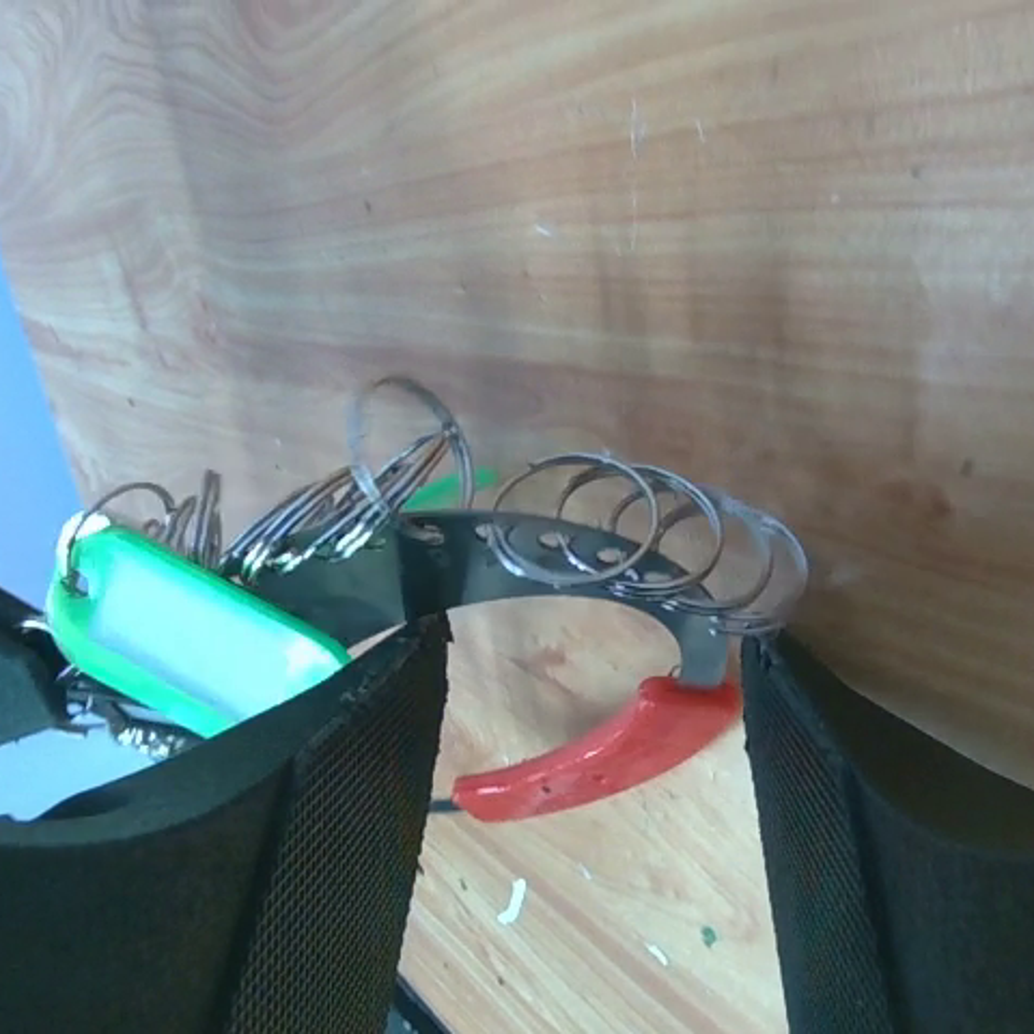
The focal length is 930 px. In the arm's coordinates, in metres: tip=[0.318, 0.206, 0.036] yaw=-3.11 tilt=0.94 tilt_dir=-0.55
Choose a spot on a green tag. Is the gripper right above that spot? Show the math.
Green tag: pixel (166, 634)
Going straight down, the gripper lands at: (688, 593)
Gap right in the picture ~ -0.024 m
Gap up in the picture ~ 0.012 m (as if seen from straight overhead; perspective puts the point's pixel below the landing spot)
Picture right, in the arm's axes = (cos(yaw), sin(yaw)) = (cos(-3.11), sin(-3.11)) = (-1.000, -0.032)
Picture up, in the arm's axes = (-sin(yaw), cos(yaw)) = (0.032, -1.000)
Move = gap right * picture right + gap up * picture up = -0.024 * (-1.000, -0.032) + 0.012 * (0.032, -1.000) = (0.024, -0.011) m
Goal = tip + move = (0.318, 0.206) + (0.024, -0.011) = (0.342, 0.195) m
Length of the move = sqrt(0.024**2 + (-0.011)**2) = 0.026 m
Lined up (within 0.02 m)? 0.026 >= 0.02, so no
